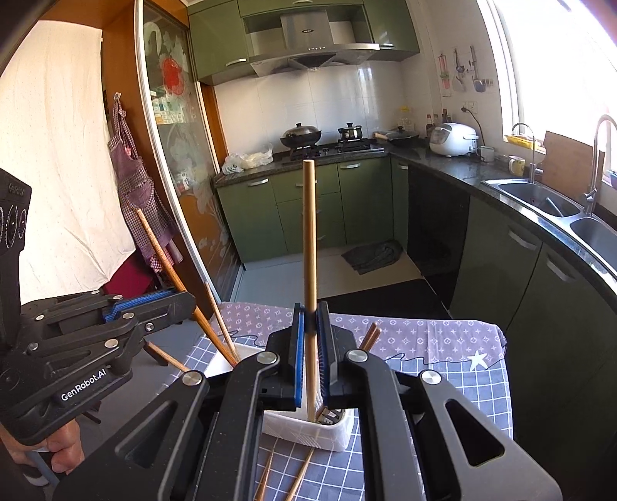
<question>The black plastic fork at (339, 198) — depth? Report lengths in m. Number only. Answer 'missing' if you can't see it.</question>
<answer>missing</answer>
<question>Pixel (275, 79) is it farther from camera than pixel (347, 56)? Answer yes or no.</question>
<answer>Yes.</answer>
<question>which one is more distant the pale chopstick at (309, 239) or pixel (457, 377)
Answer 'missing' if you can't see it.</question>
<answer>pixel (457, 377)</answer>
